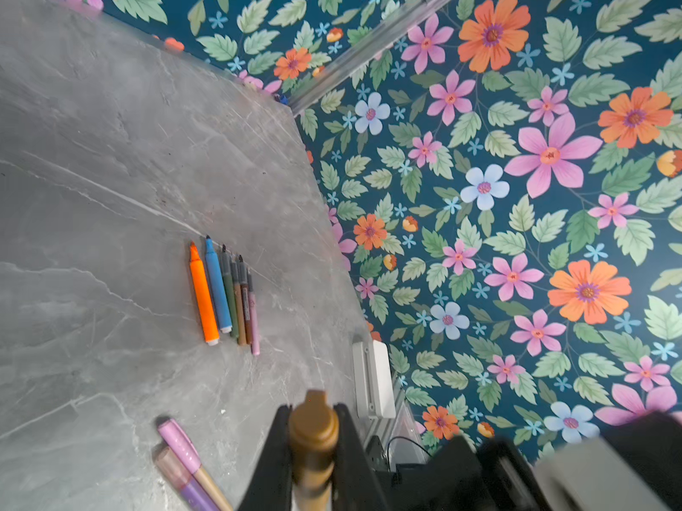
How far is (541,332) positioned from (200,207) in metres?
0.712

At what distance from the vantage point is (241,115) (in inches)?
20.85

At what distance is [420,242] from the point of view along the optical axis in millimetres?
720

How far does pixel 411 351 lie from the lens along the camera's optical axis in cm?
77.8

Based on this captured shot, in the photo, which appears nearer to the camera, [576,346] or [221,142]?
[221,142]

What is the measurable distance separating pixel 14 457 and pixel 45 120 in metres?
0.273

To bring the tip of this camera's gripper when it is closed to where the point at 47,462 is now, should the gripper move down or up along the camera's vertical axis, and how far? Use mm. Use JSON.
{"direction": "down", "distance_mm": 94}

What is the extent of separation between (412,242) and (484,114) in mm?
291

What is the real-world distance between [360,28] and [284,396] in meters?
0.699

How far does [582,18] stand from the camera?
1.777 ft

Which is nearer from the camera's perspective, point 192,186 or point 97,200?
point 97,200

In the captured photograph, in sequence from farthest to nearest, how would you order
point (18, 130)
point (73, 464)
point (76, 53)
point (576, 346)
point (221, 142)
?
point (576, 346) > point (221, 142) > point (76, 53) > point (18, 130) > point (73, 464)

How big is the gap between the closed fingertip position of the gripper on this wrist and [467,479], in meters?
0.123

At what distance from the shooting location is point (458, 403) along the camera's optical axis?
0.752 m

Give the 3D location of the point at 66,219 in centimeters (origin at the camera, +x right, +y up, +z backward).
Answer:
(-25.7, 3.2, -24.5)

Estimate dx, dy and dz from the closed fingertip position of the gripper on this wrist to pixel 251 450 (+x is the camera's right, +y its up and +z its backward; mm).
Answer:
(-104, -177, -253)

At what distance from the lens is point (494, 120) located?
61.7 centimetres

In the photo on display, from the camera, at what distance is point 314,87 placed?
2.370ft

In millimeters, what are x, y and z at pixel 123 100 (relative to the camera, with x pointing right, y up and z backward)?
(-268, 179, -329)

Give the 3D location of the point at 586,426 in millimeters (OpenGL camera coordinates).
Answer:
(515, -339, -648)

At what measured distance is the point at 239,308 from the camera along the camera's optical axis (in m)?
0.379

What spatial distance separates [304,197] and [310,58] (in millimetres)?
291

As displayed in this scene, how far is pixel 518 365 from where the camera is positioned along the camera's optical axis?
2.233ft

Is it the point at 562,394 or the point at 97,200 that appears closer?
the point at 97,200

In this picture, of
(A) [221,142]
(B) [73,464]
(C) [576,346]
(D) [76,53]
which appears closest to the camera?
(B) [73,464]

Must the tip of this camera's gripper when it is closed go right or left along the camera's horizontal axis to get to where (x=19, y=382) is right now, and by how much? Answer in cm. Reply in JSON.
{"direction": "left", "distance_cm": 23.2}

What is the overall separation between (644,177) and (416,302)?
1.507 feet
